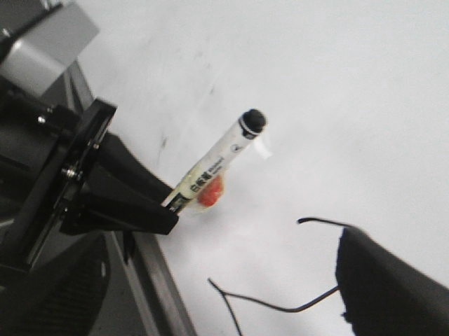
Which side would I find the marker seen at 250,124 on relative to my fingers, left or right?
right
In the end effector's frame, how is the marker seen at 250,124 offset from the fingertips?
right: 1.3 cm, up: 2.4 cm and forward: 8.4 cm
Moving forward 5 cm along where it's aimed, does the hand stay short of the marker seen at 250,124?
yes
